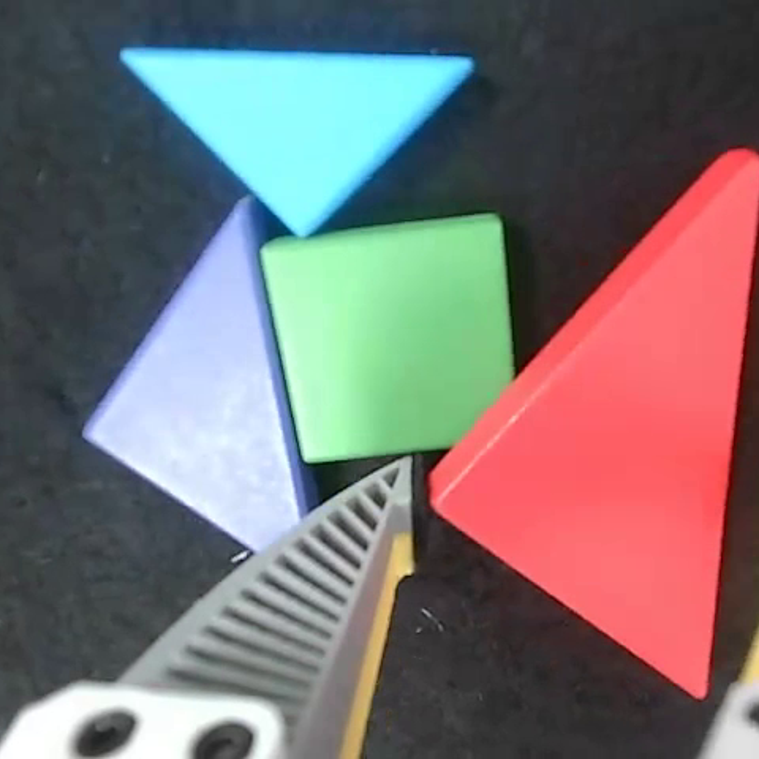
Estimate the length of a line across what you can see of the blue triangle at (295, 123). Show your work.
True size ~ 2.3 cm
Opposite edges: (293, 231), (297, 52)
Size in pixels = sqrt((297 - 293)**2 + (231 - 52)**2) = 179 px
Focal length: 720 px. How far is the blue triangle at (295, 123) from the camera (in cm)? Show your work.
Depth = focal length * true size / size in pixels = 720 * 2.3 / 179 = 9.3 cm
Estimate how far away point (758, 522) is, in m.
0.12
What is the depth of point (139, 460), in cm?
11.1
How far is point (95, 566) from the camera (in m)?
0.13
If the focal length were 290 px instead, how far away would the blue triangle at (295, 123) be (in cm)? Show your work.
Depth = focal length * true size / size in pixels = 290 * 2.3 / 179 = 3.7 cm
